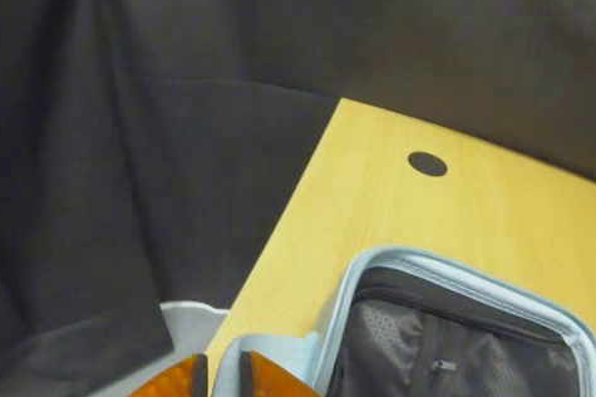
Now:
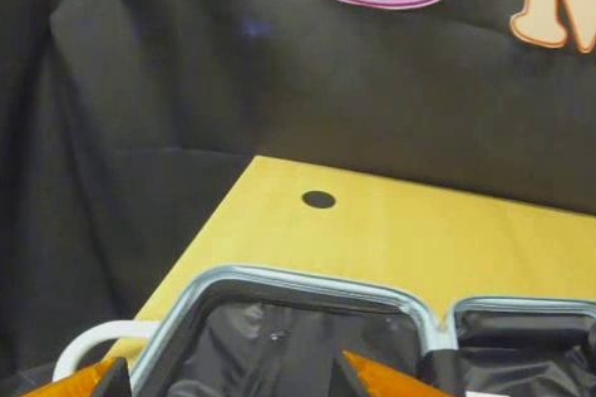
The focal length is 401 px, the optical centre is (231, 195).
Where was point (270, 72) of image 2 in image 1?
[378, 1]
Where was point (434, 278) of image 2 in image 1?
[564, 285]
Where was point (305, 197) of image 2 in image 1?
[411, 159]
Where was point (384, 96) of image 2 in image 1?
[510, 50]
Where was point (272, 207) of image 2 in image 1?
[375, 168]
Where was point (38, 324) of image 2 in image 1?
[60, 286]
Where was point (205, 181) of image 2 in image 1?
[276, 126]
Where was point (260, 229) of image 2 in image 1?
[366, 195]
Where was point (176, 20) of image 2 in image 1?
out of view
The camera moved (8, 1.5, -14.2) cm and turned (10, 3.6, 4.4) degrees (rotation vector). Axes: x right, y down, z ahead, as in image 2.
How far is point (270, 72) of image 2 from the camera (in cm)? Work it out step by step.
In image 1: (378, 1)
Lens distortion: too large to triangulate
Depth: about 64.8 cm
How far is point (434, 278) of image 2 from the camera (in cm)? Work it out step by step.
In image 1: (564, 285)
Lens distortion: too large to triangulate
Depth: about 45.2 cm
